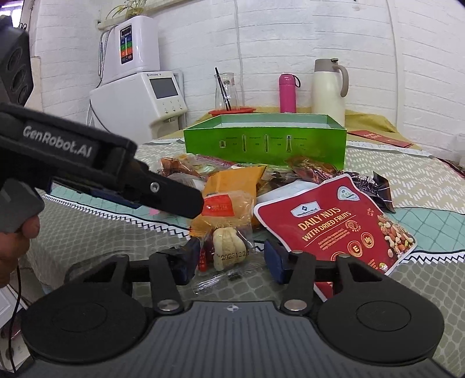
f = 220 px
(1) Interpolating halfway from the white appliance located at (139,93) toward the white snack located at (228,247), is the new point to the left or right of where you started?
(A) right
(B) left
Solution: A
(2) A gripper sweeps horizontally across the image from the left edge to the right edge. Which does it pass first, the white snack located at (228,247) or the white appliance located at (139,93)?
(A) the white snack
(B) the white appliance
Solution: B
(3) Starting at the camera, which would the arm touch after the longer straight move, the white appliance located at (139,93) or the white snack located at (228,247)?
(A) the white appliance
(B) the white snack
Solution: A
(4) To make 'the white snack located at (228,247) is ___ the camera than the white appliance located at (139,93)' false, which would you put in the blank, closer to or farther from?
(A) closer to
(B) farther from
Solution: B
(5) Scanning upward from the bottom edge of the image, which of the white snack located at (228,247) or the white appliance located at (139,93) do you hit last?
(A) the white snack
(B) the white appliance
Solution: B
